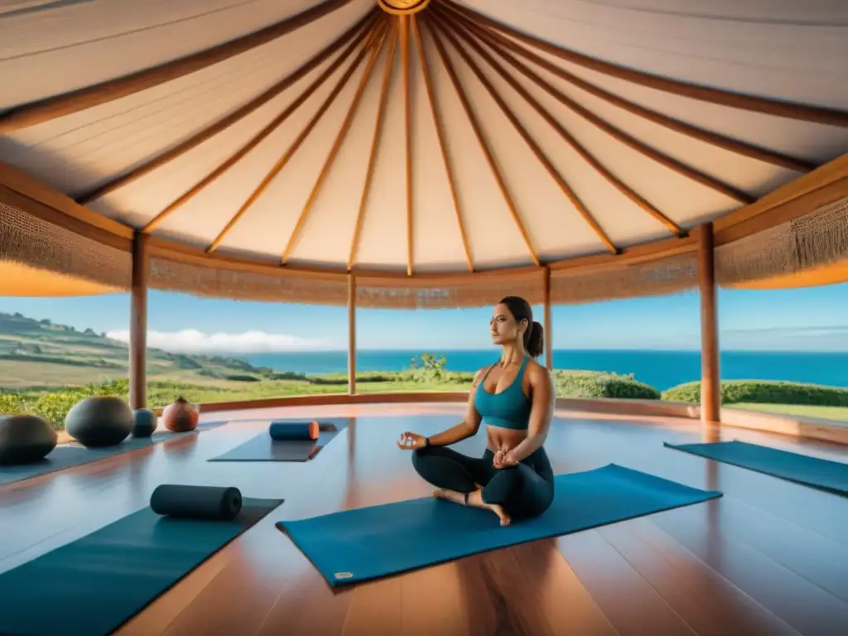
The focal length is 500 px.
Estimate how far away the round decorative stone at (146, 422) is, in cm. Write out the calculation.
Edge pixels: (144, 408), (144, 437)
Physical size ≈ 26.8 cm
Size in pixels = 437 - 408 = 29 px
Depth = focal length × physical size / size in pixels = 500 × 26.8 / 29 = 462.1 cm
